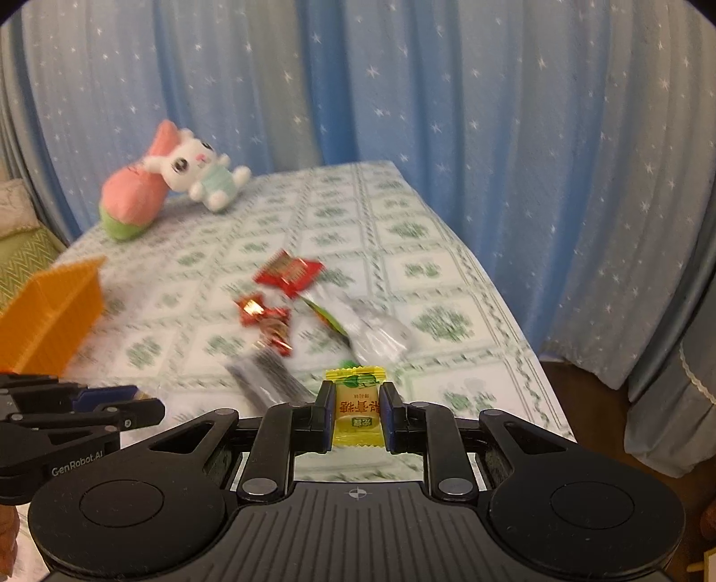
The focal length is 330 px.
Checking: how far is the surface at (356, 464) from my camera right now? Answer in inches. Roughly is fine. 8
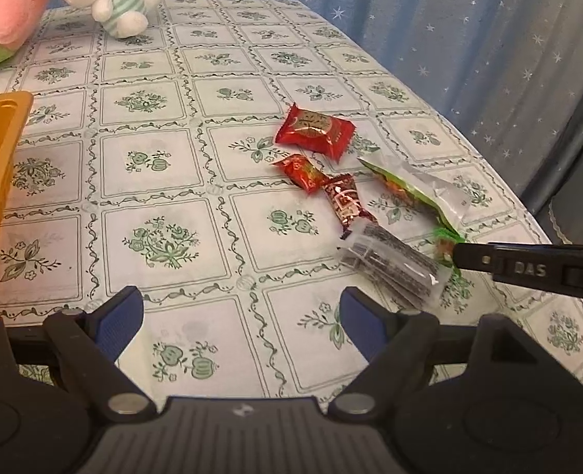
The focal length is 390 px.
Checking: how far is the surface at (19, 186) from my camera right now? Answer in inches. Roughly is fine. 10
